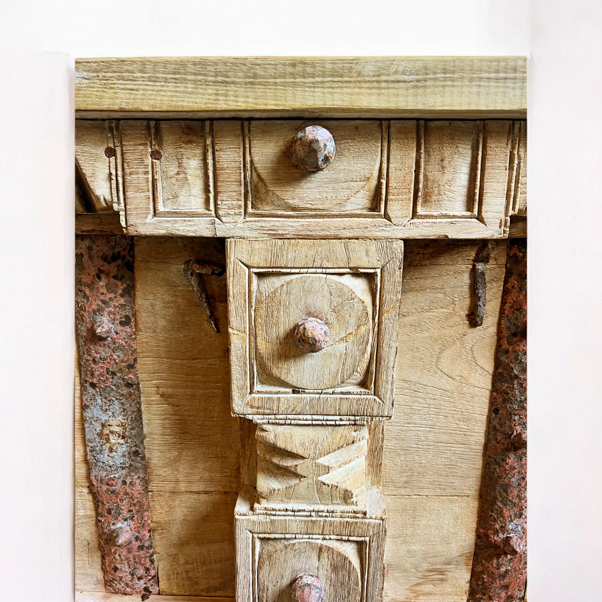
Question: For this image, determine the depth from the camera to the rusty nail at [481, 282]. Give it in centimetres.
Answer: Approx. 86.4 cm

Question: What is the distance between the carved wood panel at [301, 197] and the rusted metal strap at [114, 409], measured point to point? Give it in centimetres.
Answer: Approx. 42.5 cm

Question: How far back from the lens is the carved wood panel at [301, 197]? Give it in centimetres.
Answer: Approx. 75.0 cm

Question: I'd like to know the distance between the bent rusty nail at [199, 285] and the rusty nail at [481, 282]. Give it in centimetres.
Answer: Approx. 39.7 cm

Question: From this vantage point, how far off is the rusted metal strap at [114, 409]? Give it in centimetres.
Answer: Approx. 90.4 cm

